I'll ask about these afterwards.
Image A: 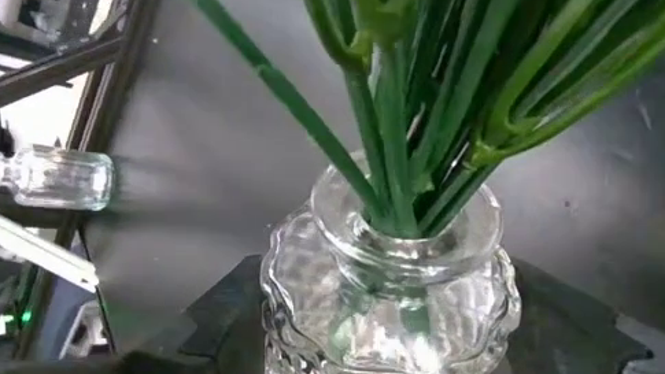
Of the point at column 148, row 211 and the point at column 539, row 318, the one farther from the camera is the point at column 148, row 211.
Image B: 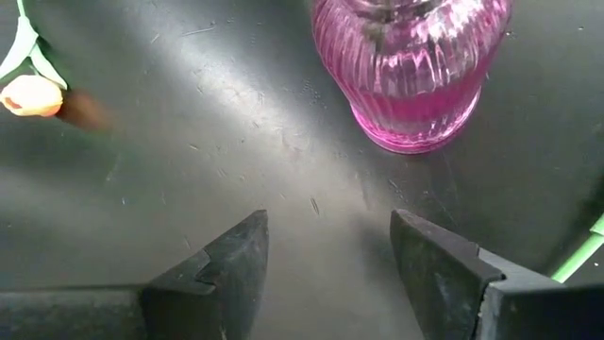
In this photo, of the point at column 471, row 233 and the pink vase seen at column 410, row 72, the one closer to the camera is the pink vase seen at column 410, row 72.
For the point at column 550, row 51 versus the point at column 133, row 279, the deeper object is the point at column 133, row 279.
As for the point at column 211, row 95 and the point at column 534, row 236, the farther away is the point at column 211, row 95.
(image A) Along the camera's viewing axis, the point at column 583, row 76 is 6.3 centimeters out.
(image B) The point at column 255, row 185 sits 20.3 centimeters from the camera.
